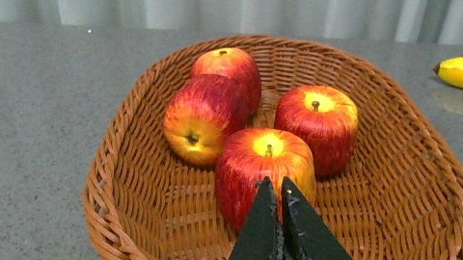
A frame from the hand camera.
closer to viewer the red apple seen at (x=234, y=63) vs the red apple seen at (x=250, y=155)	the red apple seen at (x=250, y=155)
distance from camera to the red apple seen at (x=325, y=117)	28.8 cm
